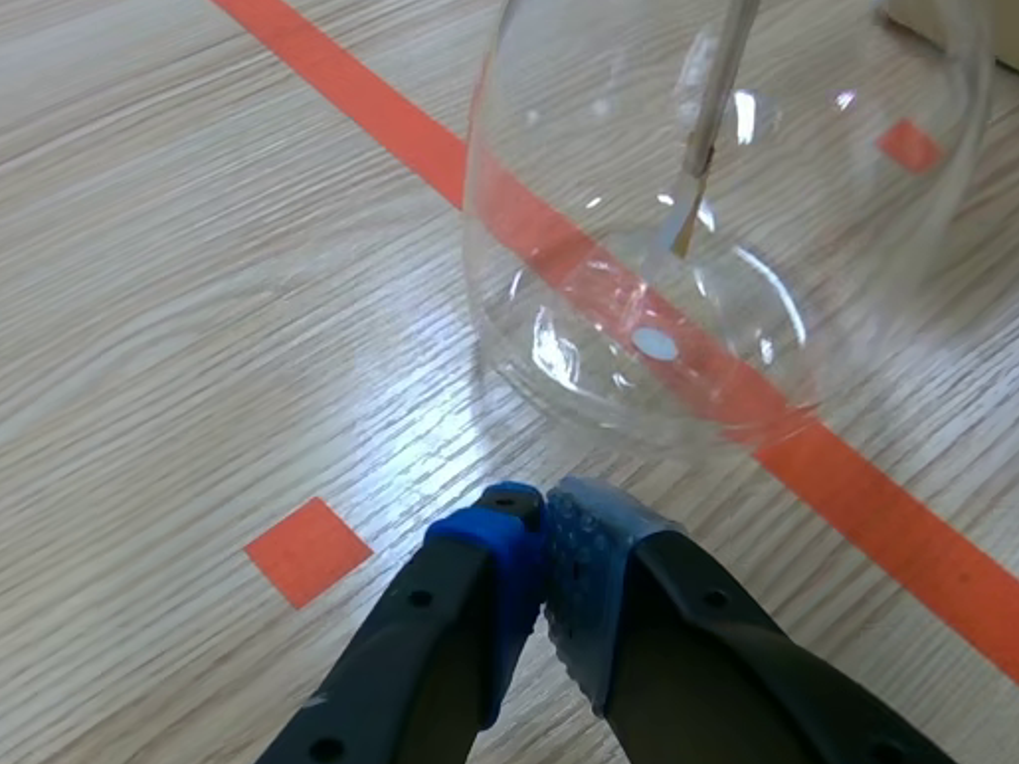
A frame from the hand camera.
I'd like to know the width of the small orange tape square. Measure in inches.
Approximately 0.8 inches

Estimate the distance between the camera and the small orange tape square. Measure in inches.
Approximately 6.5 inches

